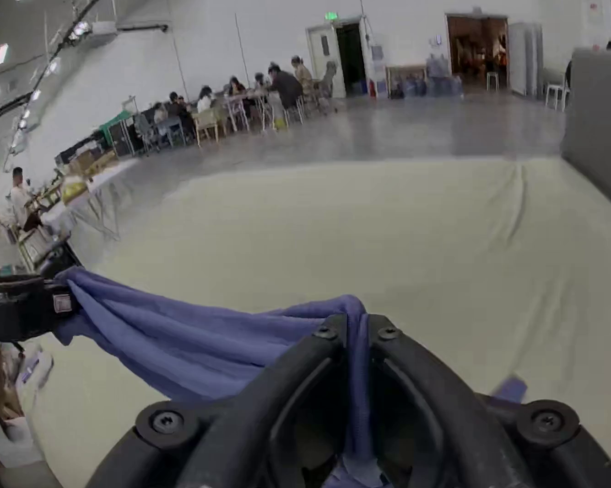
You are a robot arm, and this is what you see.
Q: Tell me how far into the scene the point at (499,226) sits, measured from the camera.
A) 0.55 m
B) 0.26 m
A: A
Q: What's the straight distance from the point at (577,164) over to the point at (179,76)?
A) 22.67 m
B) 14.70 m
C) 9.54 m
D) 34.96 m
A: C
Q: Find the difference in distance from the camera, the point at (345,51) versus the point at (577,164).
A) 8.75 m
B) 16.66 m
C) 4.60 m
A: C
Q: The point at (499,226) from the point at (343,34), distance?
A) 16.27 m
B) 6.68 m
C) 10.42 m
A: B
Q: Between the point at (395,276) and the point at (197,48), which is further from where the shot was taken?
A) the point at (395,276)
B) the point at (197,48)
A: B
